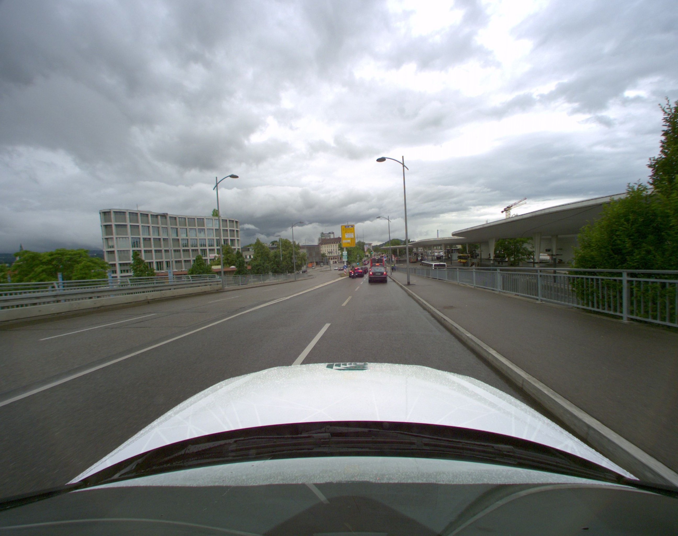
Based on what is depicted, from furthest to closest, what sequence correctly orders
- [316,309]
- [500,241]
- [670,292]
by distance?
1. [500,241]
2. [316,309]
3. [670,292]

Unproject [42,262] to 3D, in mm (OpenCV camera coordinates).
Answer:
(-56320, -772, 47486)

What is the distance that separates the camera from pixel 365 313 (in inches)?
323

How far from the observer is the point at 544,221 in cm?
1649

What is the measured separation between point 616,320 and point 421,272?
21.9 meters

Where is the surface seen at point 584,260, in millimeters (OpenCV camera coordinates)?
(5558, -150, 5854)

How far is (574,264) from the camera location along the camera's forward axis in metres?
6.09

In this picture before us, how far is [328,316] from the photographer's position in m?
7.61

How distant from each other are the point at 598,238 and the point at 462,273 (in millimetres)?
8780

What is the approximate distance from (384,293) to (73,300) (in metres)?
14.5

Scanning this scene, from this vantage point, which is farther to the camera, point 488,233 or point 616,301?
point 488,233

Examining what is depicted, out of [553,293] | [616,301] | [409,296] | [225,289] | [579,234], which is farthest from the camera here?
[225,289]

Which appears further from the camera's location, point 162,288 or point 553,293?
point 162,288

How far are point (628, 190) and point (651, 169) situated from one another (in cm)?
70

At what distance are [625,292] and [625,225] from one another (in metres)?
1.24

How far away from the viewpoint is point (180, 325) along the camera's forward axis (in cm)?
682

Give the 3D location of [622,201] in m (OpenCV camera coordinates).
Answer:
(5.31, -1.21, 4.82)

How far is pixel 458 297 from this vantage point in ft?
31.5

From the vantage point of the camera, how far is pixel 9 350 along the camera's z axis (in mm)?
4960

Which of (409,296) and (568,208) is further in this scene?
(568,208)

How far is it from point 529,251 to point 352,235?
30.2 metres

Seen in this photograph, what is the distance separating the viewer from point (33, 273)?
41.8 m

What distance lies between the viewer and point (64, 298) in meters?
9.14
